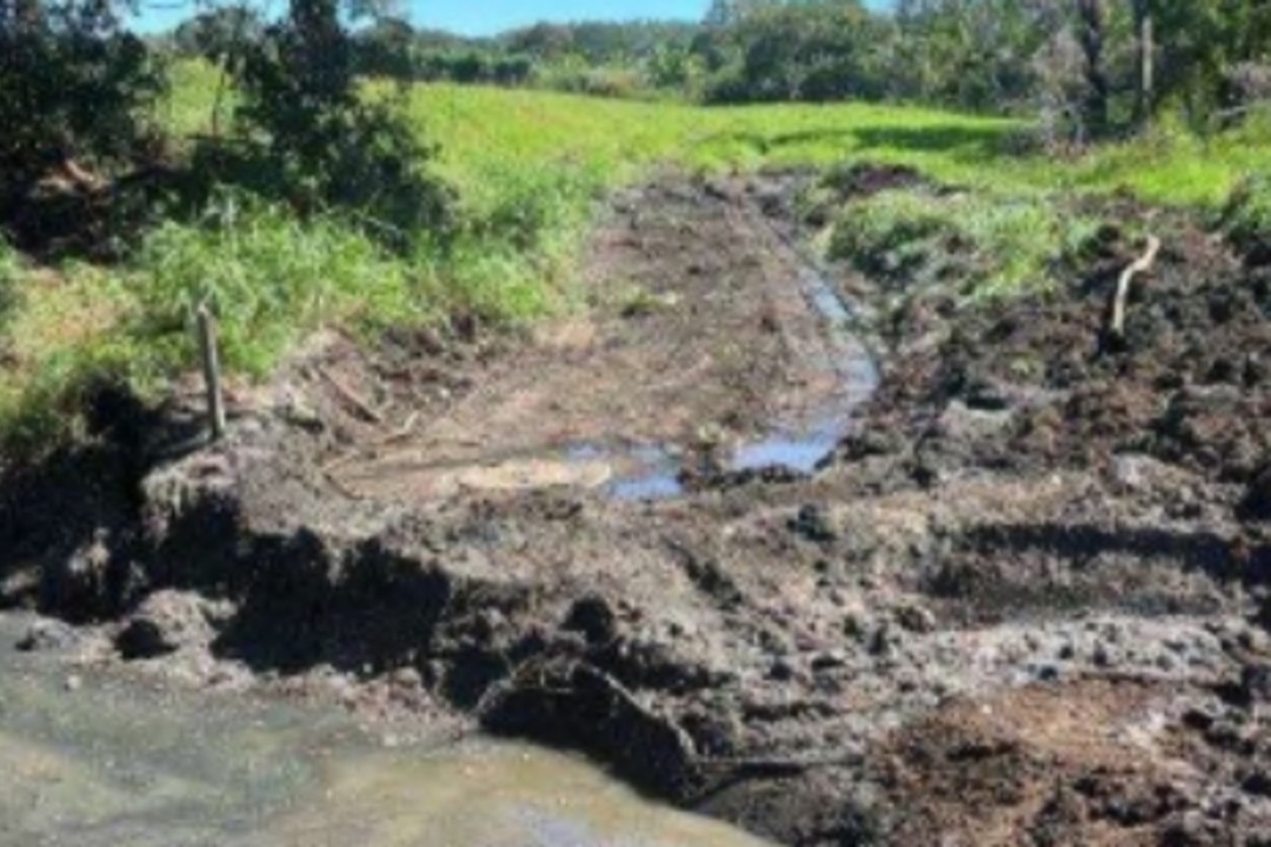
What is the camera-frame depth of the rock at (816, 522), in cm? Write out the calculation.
Opposite edges: (789, 524), (834, 524)
True size parallel to the image plane ≈ 26.2 cm
Apparent size = 834 - 789 = 45 px
Focal length ≈ 1820 px
Depth = focal length × true size / apparent size = 1820 × 26.2 / 45 = 1059.6 cm
